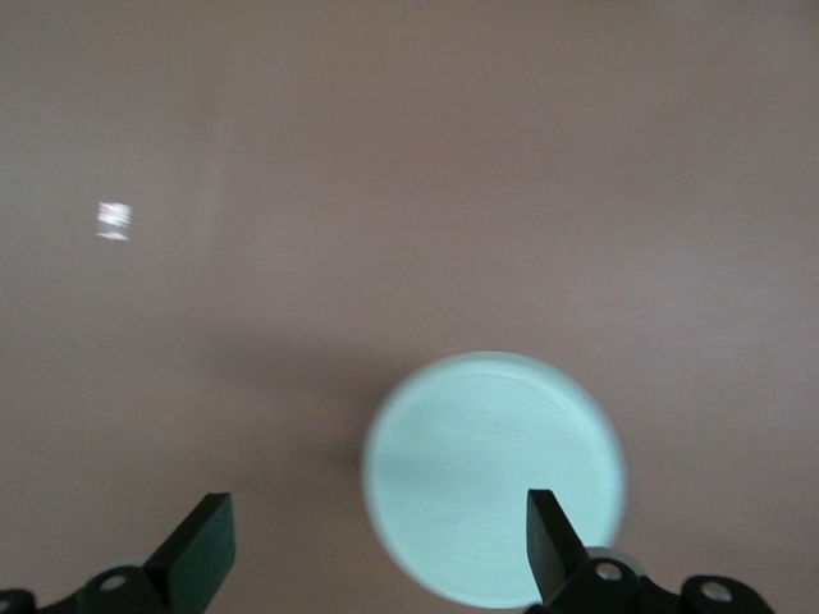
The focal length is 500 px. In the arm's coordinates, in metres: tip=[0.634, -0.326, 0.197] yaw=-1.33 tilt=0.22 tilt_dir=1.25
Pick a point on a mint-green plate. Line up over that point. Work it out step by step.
Mint-green plate: at (484, 427)
Spot straight below the gripper: (449, 409)
Offset right in the picture ≈ 0.024 m
Offset up in the picture ≈ -0.012 m
Picture right, in the arm's axes = (cos(yaw), sin(yaw)) = (cos(-1.33), sin(-1.33)) = (0.238, -0.971)
Picture up, in the arm's axes = (-sin(yaw), cos(yaw)) = (0.971, 0.238)
Move = offset right * picture right + offset up * picture up = 0.024 * (0.238, -0.971) + (-0.012) * (0.971, 0.238) = (-0.006, -0.026) m
New position = tip + move = (0.634, -0.326) + (-0.006, -0.026) = (0.628, -0.352) m
Length of the move = sqrt((-0.006)^2 + (-0.026)^2) = 0.027 m
Lined up before moving (within 0.02 m)? 0.027 >= 0.02, so no
